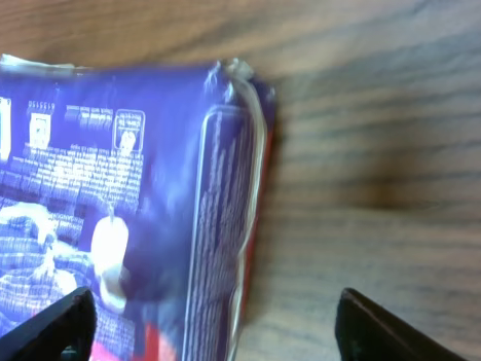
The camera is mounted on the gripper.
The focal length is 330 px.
### The crinkled blue packet sits on which side of the fingers, left or right? Reply in plain English.
That's left.

### Along the hand's up/down axis, how far is the crinkled blue packet from the gripper's pointing line? Reply in plain English.
Around 0.035m up, I think.

### how far is the crinkled blue packet in front of gripper along the direction its pointing
Reply in plain English.
About 0.025m.

